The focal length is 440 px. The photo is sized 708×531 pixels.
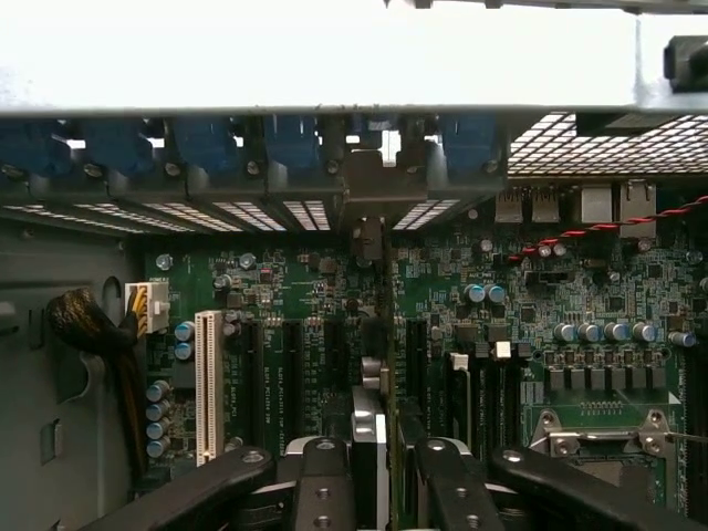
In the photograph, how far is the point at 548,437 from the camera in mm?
218

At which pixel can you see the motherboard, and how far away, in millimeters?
(575, 300), 222 millimeters

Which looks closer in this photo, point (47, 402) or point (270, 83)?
point (270, 83)

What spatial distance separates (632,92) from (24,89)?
0.10 metres

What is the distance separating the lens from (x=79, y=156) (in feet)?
0.35

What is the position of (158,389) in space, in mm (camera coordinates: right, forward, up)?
(-94, 210, -58)

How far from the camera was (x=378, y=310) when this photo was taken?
22.0 centimetres

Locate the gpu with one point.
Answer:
(372, 443)

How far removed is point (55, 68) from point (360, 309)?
16.8cm

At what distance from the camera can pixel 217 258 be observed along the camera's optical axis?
0.22m

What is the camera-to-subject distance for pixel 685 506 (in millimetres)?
221

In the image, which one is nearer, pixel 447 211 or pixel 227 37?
pixel 227 37

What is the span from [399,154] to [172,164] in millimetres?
58

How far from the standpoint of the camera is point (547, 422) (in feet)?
0.72

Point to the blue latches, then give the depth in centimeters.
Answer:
(288, 144), 9.9 centimeters

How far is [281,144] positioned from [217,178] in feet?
0.07

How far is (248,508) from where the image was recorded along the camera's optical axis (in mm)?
90

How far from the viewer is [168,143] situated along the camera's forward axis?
107mm

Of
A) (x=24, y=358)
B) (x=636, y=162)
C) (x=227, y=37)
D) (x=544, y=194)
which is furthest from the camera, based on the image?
(x=544, y=194)

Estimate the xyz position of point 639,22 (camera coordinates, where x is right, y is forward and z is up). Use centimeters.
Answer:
(4.7, 7.1, 4.1)
